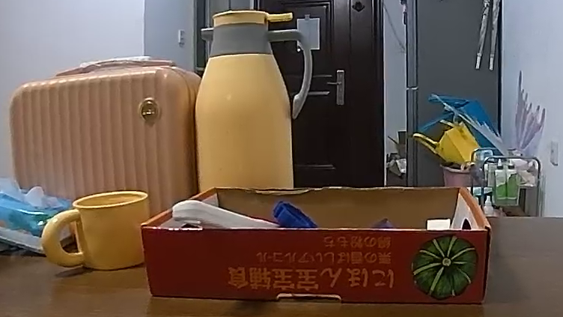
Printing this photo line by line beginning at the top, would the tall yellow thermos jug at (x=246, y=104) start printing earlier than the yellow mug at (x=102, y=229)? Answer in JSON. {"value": "yes"}
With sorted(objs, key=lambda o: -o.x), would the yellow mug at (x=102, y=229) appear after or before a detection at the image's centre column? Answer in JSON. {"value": "after"}
